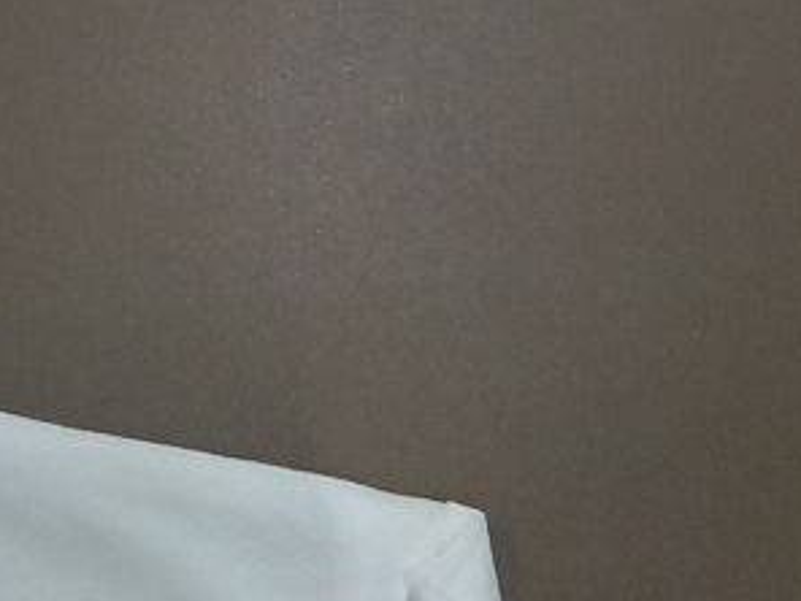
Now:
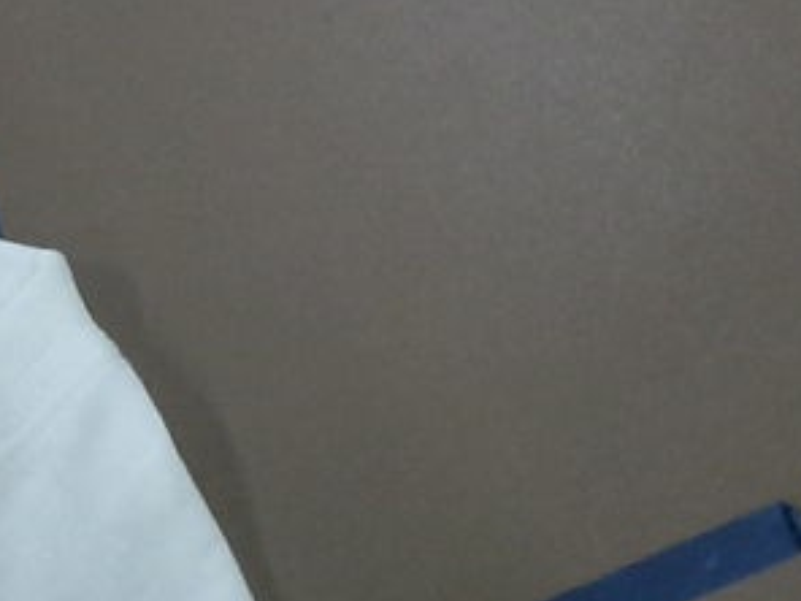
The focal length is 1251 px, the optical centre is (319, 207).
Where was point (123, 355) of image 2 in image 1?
out of view
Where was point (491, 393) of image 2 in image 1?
out of view
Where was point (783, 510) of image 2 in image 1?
out of view
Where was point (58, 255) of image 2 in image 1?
out of view
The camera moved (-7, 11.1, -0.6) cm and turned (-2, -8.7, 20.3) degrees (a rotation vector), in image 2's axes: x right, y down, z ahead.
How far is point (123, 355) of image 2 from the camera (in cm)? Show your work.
Match in image 1: out of view, so can't triangulate
Estimated depth ≈ 25.5 cm
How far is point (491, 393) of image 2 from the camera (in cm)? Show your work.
Match in image 1: out of view, so can't triangulate
Estimated depth ≈ 24.1 cm
